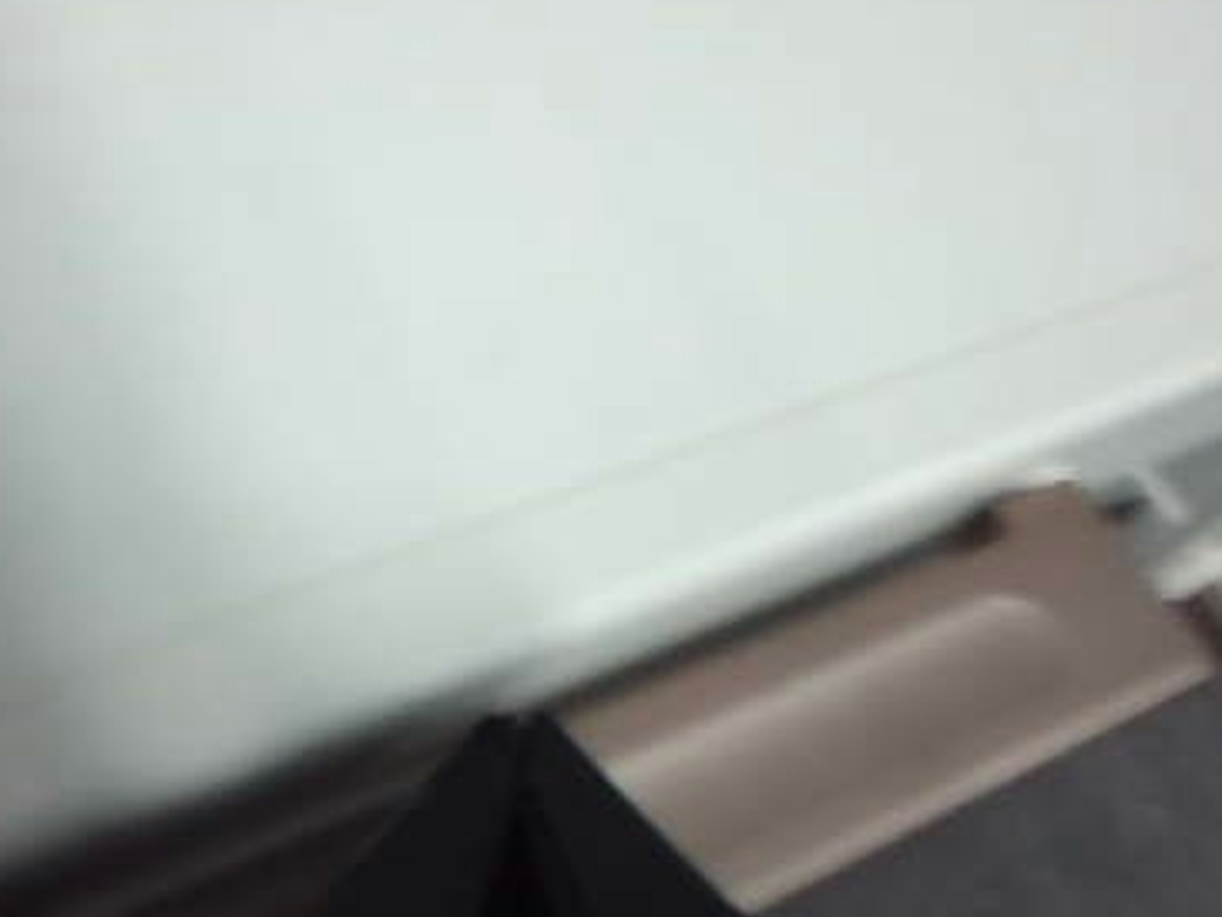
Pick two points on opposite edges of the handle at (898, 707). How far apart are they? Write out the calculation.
Physical span ≈ 2.3 cm
Opposite edges: (846, 597), (949, 812)
Span in pixels = √((949 − 846)² + (812 − 597)²) = 238 px
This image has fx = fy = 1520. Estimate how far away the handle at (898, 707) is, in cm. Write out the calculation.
Distance = focal length × physical span ÷ span in pixels = 1520 × 2.3 ÷ 238 = 14.7 cm
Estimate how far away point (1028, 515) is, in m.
0.17
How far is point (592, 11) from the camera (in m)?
0.17
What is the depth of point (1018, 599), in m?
0.16
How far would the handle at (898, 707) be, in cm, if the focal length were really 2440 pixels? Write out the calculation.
Distance = focal length × physical span ÷ span in pixels = 2440 × 2.3 ÷ 238 = 23.6 cm
